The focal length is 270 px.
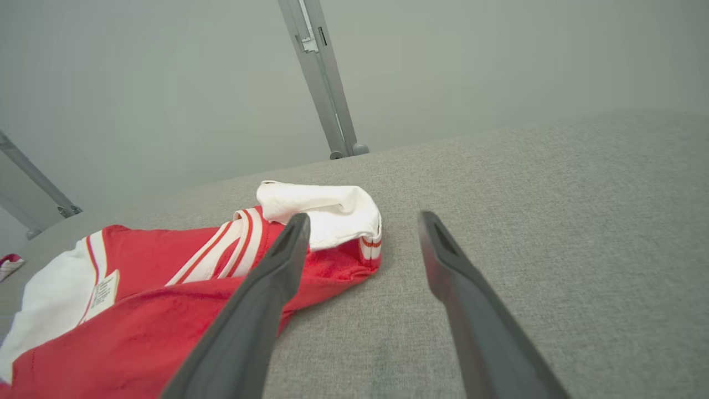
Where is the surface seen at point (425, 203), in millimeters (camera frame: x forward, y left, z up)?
(249, -65, -5)

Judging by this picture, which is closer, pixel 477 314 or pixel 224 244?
pixel 477 314

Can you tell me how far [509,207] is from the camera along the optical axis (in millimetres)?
222

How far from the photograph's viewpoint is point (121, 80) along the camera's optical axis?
630 millimetres

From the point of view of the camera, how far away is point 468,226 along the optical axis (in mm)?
215

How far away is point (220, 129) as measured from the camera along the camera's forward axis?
683 mm

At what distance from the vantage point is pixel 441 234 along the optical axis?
0.10 meters

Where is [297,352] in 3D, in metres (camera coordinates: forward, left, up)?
(0.169, 0.035, -0.095)

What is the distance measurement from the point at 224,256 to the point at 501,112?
62.1 cm

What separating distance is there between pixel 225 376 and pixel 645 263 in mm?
230

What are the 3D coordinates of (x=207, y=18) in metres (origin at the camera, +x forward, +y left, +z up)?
(0.535, 0.292, 0.360)

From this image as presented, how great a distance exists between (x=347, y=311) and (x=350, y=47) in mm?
535

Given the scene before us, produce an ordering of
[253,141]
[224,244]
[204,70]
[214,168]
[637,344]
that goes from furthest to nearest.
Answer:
[214,168] → [253,141] → [204,70] → [224,244] → [637,344]

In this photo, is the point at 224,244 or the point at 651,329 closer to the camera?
the point at 651,329

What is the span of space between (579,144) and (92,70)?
0.95m

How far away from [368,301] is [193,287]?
4.53 inches

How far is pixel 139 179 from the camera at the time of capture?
813mm

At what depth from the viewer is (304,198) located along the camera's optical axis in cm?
22.6

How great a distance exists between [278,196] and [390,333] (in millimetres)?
138

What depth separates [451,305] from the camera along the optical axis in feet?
0.26

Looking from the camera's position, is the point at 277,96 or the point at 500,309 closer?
the point at 500,309

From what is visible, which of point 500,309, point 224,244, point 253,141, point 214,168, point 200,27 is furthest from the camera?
point 214,168

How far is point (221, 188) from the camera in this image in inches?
15.56
